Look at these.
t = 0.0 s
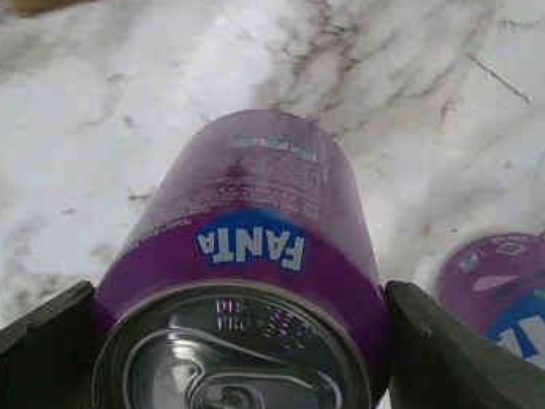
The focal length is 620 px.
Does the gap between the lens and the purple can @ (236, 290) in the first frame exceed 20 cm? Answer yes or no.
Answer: no
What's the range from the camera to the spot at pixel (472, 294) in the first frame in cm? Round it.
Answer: 23 cm
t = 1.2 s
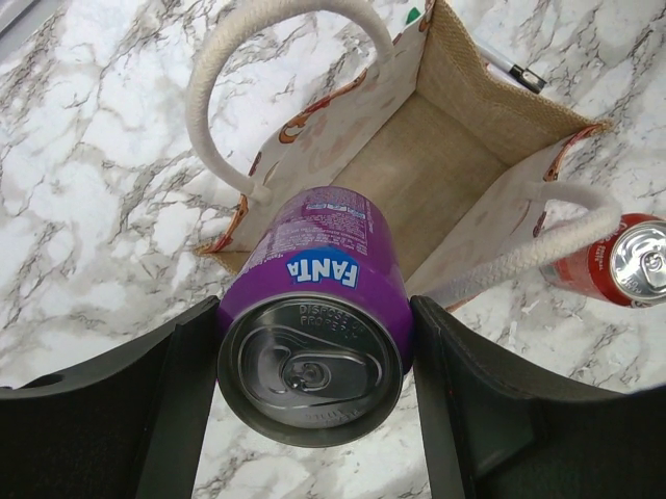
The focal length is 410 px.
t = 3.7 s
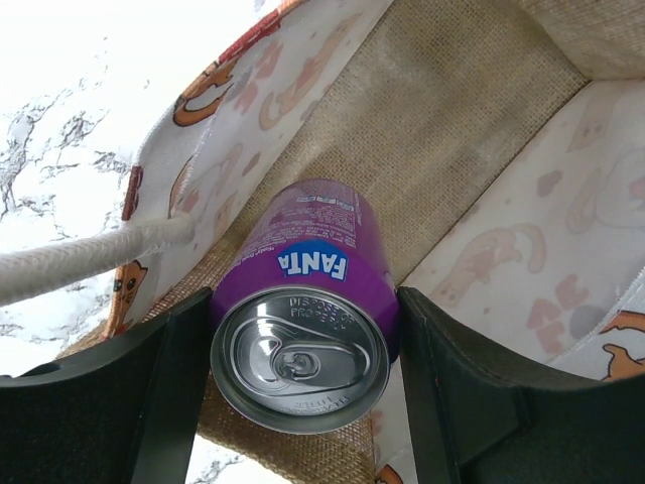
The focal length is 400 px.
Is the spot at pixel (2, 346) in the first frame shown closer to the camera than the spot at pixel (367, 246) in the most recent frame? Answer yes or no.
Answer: yes
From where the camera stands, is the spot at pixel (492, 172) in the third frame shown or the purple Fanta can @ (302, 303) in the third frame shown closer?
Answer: the purple Fanta can @ (302, 303) in the third frame shown
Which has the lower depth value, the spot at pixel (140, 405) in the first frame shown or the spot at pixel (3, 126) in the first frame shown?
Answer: the spot at pixel (140, 405) in the first frame shown
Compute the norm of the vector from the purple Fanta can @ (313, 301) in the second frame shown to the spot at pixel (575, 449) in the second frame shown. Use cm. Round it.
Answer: 7 cm
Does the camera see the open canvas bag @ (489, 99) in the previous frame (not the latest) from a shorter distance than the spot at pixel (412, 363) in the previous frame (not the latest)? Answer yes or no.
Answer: no
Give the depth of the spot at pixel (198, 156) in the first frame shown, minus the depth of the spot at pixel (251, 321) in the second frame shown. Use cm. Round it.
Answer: 5 cm
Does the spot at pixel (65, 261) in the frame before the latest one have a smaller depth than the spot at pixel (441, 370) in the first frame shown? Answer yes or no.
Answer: no
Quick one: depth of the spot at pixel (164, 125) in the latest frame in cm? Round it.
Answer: 11 cm
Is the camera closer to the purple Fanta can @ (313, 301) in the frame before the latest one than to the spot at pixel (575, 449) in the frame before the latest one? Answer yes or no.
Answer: no
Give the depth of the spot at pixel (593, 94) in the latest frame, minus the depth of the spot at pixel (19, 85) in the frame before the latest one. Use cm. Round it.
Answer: -20 cm
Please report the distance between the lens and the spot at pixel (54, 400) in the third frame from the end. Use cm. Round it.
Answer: 11 cm
